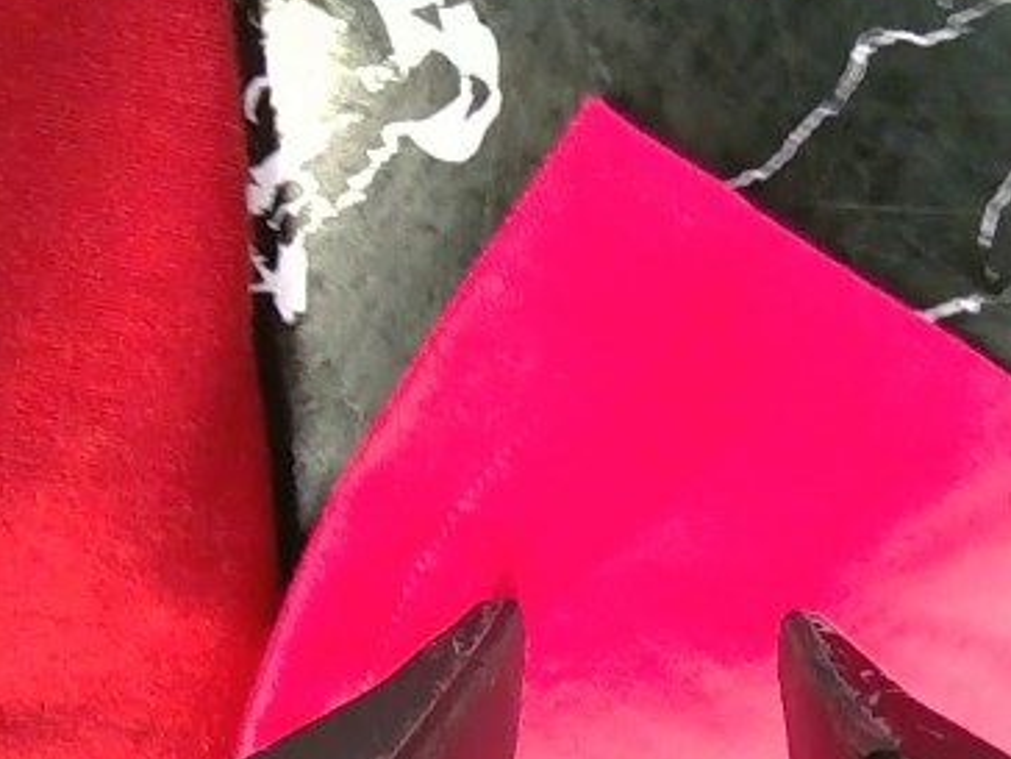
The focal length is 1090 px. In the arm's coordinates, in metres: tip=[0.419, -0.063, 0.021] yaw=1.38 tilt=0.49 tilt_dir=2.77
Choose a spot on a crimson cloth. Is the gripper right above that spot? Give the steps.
Crimson cloth: at (26, 549)
Going straight down, the gripper lands at: (646, 628)
Offset right in the image ≈ -0.072 m
Offset up in the image ≈ 0.022 m
Image right, in the arm's axes = (cos(yaw), sin(yaw)) = (cos(1.38), sin(1.38)) = (0.190, 0.982)
Image up, in the arm's axes = (-sin(yaw), cos(yaw)) = (-0.982, 0.190)
Move = offset right × image right + offset up × image up = -0.072 × (0.190, 0.982) + 0.022 × (-0.982, 0.190) = (-0.035, -0.067) m
New position = tip + move = (0.419, -0.063) + (-0.035, -0.067) = (0.384, -0.130) m
Length of the move = √((-0.035)² + (-0.067)²) = 0.076 m
Lined up (within 0.02 m)? 0.076 ≥ 0.02, so no
